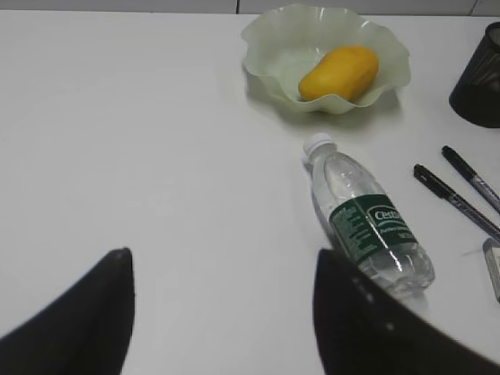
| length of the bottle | 17.5cm |
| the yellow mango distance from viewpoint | 52.1cm |
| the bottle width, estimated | 5.6cm |
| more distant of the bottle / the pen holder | the pen holder |
